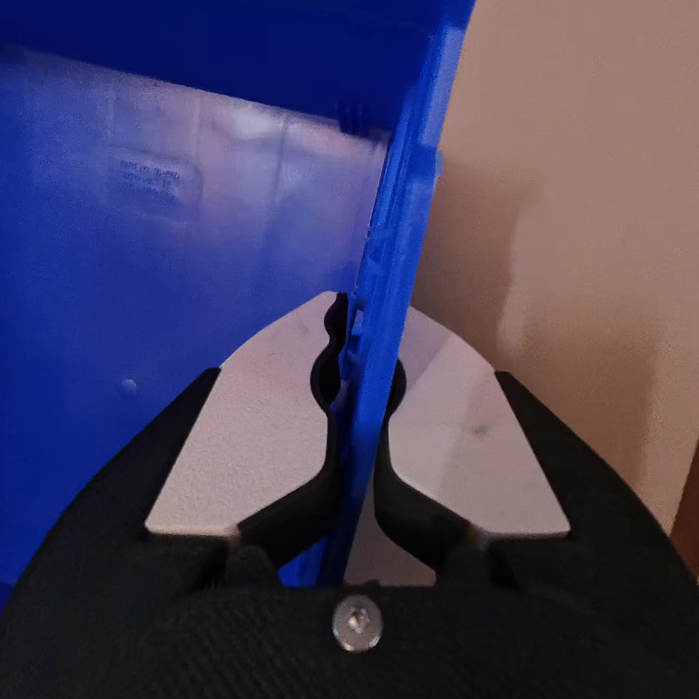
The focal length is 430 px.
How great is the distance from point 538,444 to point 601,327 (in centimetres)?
12.3

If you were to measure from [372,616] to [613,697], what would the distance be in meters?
0.026

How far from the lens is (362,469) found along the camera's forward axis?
0.088 m

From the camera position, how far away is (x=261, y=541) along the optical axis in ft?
0.222

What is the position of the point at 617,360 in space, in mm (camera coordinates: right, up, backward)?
(114, -4, -178)

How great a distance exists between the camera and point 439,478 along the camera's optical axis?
7.2cm

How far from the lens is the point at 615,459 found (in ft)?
0.625

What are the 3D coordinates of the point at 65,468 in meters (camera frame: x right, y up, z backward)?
(-0.138, -0.057, -0.215)

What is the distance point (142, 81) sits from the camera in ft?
0.529

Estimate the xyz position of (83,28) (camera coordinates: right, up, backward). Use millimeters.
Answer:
(-85, 103, -132)

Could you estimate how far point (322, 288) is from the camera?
177 millimetres

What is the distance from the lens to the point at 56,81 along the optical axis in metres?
0.164

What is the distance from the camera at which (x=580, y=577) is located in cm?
5.9

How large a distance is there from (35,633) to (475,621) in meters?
0.054

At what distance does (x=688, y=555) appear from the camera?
203 mm
